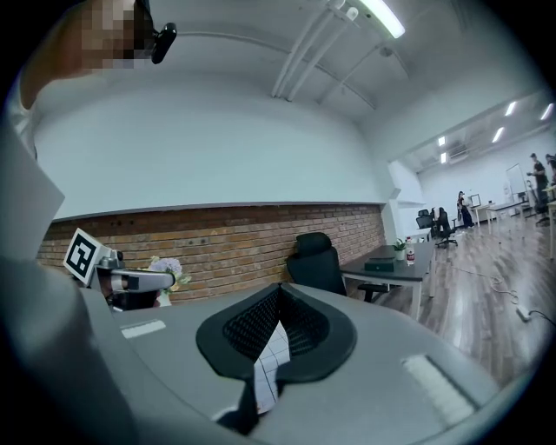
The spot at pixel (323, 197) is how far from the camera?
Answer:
118.1 cm
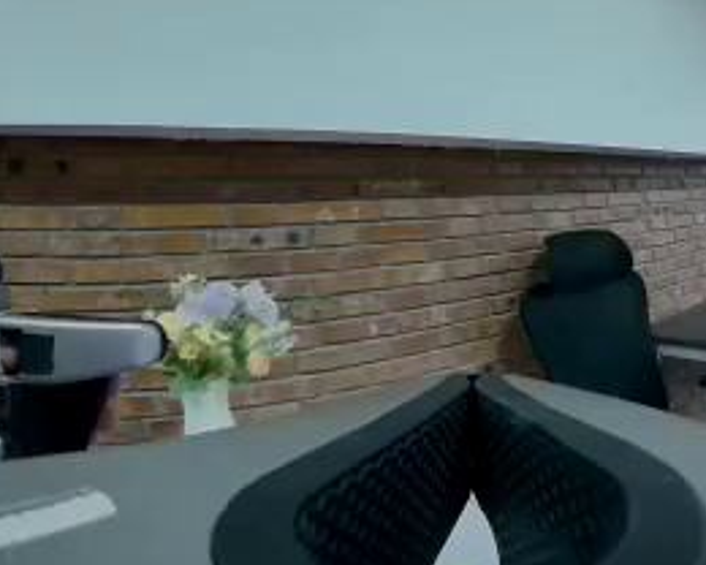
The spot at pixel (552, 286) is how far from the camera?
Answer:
105.9 cm
